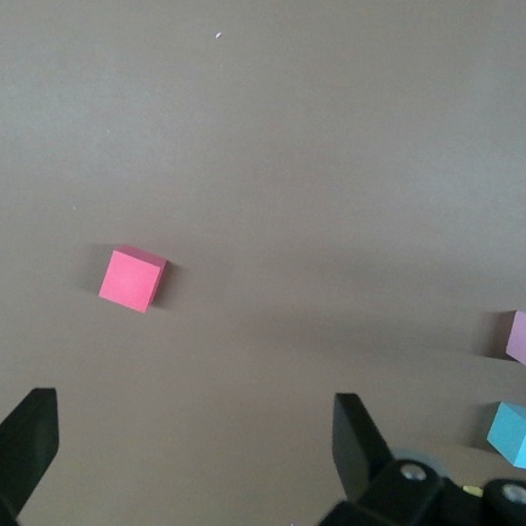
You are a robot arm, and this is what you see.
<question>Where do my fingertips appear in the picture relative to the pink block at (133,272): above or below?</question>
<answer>below</answer>
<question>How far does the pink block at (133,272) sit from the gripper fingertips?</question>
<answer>403 mm</answer>
